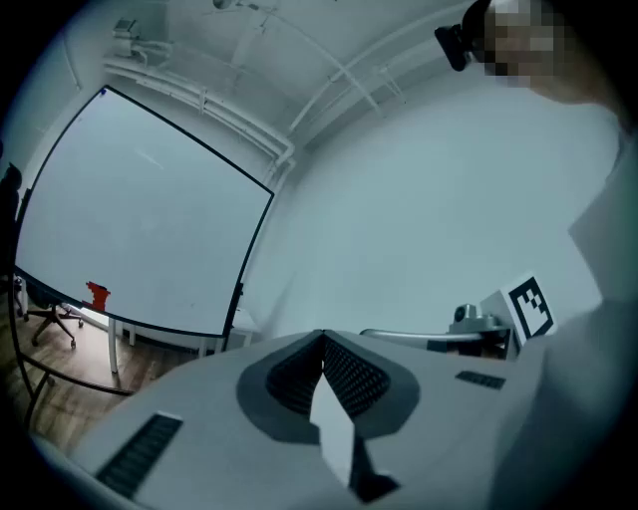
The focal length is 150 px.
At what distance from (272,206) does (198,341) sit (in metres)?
1.939

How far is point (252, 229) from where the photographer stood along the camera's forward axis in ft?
2.531

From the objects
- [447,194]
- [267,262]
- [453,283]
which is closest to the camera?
[453,283]

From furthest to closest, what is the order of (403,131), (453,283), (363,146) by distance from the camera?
1. (363,146)
2. (403,131)
3. (453,283)

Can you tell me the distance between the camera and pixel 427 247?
59.4 cm

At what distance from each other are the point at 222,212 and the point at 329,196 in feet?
3.069

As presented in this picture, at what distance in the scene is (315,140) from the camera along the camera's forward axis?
2068mm

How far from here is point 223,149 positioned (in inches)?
57.05

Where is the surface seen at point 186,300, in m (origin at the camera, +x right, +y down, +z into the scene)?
(-0.603, 0.209, 0.540)

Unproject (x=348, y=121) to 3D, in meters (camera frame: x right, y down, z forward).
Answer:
(0.412, -1.906, 1.706)

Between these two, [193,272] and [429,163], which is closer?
[193,272]

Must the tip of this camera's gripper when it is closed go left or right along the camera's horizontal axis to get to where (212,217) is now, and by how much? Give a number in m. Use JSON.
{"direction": "left", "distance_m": 0.507}

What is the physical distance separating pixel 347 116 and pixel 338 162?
995mm

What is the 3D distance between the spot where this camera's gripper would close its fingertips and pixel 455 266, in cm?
65.3

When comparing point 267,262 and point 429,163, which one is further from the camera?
point 267,262

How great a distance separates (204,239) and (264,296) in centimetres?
102.4

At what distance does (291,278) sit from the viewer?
4.125 ft

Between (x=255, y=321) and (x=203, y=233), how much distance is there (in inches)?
46.57

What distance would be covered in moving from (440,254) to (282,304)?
114.7cm

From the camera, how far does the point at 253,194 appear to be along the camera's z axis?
29.49 inches

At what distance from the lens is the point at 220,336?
661 mm

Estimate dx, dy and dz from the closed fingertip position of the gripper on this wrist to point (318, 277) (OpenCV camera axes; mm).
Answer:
(-14, 105, 922)

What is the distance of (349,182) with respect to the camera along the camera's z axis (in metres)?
1.184

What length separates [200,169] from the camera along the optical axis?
0.529 meters

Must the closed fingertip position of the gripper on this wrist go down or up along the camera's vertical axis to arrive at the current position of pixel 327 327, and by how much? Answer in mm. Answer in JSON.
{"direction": "down", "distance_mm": 368}

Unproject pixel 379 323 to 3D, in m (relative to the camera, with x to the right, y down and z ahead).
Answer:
(0.275, 0.316, 0.629)

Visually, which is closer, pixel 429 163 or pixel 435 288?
pixel 435 288
